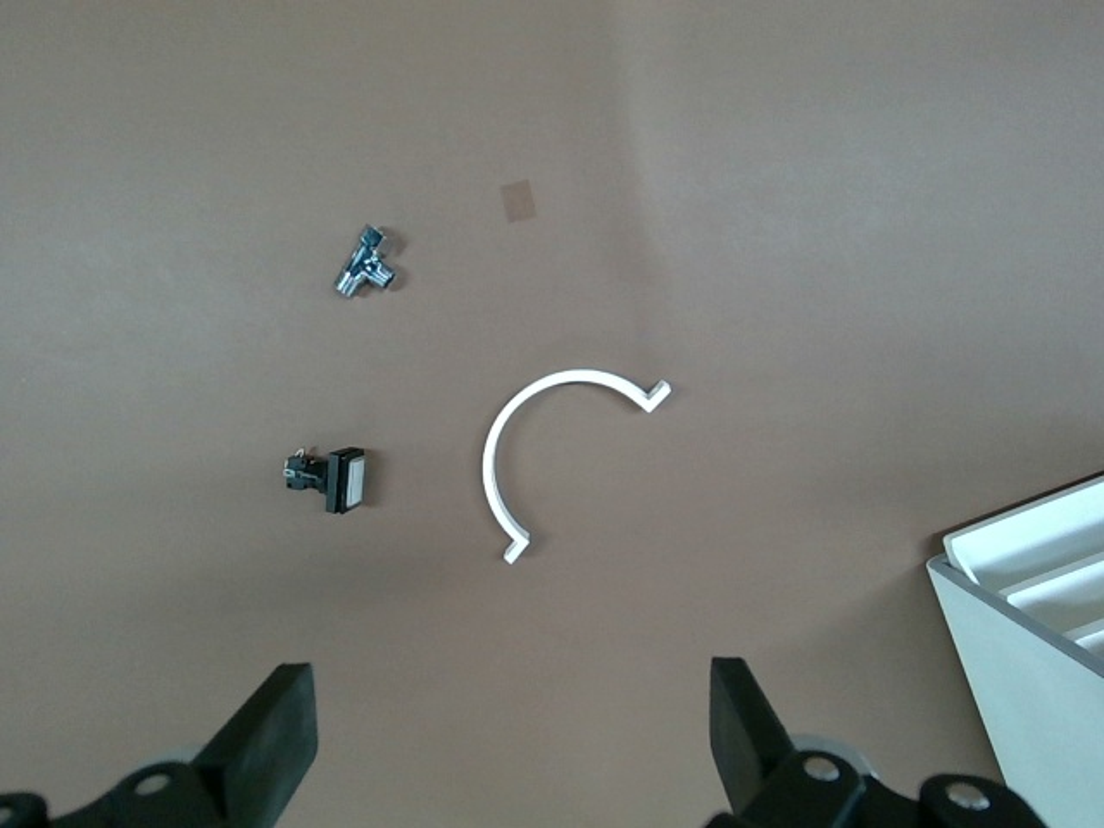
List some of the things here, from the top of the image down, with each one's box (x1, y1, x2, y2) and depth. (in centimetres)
- white curved plastic part: [483, 369, 671, 564]; 54.4 cm
- black electrical connector: [283, 447, 366, 514]; 53.6 cm
- white storage box: [928, 476, 1104, 828]; 49.6 cm

